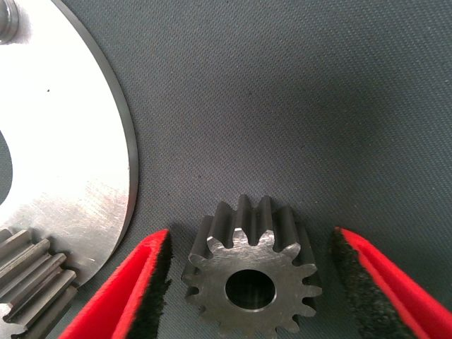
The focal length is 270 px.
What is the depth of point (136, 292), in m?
0.066
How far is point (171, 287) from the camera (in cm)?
11.0
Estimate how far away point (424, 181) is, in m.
0.088
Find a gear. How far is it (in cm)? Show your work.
Location: (251, 258)
Opposite edges: (189, 285), (311, 252)
Apparent size = √((311 - 189)² + (285 - 252)²) = 126 px
True size ≈ 3.7 cm
Distance from the camera = focal length · true size / apparent size = 270 · 3.7 / 126 = 7.9 cm
